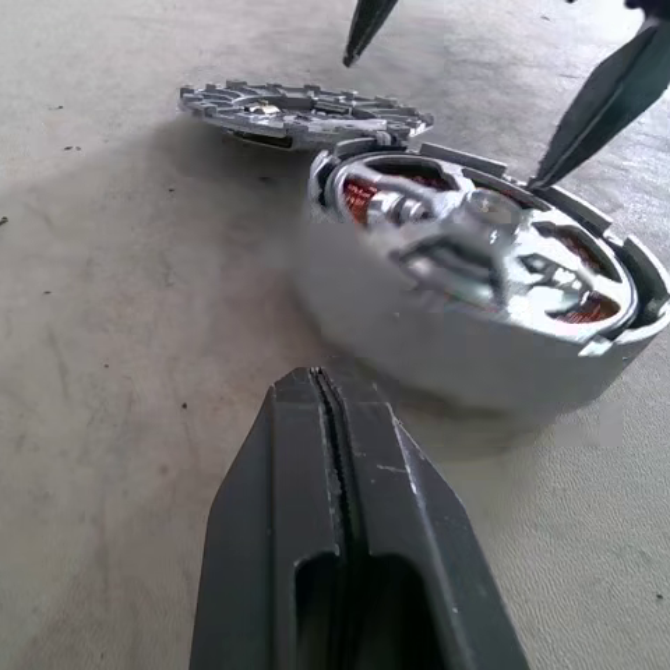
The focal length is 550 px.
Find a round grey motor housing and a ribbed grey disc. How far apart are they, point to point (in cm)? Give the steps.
Round grey motor housing: at (493, 293), depth ≈ 11.5 cm
Ribbed grey disc: at (275, 115), depth ≈ 18.6 cm
Gap across the image ≈ 8.0 cm
Depth gap = 18.6 - 11.5 = 7.1 cm
Distance = sqrt(gap across the image^2 + depth gap^2) = sqrt(8.0^2 + 7.1^2) = 10.7 cm
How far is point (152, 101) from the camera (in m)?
0.209
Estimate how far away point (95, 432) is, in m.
0.113
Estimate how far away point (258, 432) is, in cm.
8.2
